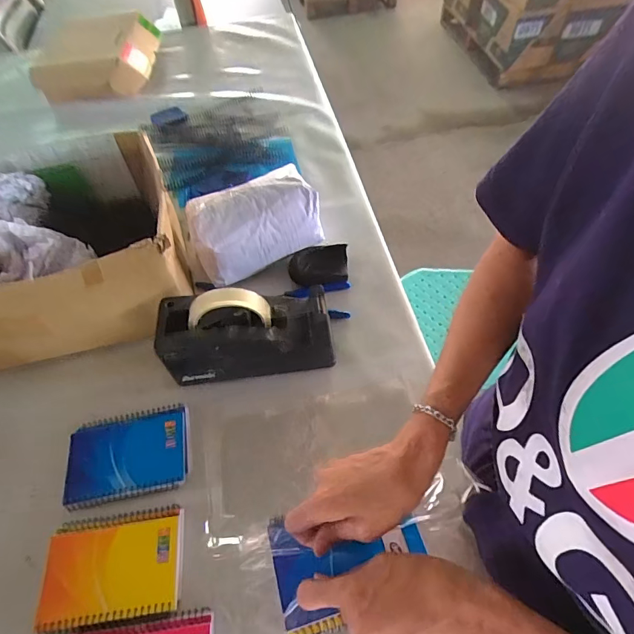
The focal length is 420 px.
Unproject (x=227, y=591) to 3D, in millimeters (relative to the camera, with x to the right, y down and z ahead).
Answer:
(-85, 262, 399)

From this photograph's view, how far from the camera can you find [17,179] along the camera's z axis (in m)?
0.527

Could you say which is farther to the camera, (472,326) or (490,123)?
(490,123)

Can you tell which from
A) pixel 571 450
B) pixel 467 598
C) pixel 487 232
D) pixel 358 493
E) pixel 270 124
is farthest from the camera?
pixel 487 232

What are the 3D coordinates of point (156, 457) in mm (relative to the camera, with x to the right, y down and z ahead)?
(-179, 156, 467)

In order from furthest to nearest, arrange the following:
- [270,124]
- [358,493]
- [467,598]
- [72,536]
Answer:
[270,124], [72,536], [358,493], [467,598]

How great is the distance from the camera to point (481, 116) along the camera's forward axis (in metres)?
1.960

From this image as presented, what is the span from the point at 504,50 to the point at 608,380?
2201 millimetres

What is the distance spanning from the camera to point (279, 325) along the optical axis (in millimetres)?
486

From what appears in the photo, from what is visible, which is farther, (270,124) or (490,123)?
(490,123)

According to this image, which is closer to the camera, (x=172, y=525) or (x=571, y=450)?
(x=571, y=450)

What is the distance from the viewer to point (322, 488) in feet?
1.132

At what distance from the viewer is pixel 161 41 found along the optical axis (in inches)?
39.59

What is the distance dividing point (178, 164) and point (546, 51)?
1887 mm

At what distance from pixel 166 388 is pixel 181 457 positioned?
0.303ft

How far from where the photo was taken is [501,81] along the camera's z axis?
77.34 inches

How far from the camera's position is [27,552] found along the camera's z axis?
0.424 meters

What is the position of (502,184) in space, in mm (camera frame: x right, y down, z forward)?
(141, -101, 319)

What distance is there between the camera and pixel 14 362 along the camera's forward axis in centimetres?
52.0

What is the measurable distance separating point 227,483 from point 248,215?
0.332 m

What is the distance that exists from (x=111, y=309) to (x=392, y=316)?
0.354 meters

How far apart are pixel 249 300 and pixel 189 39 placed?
93.9cm

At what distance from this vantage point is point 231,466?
0.471 m
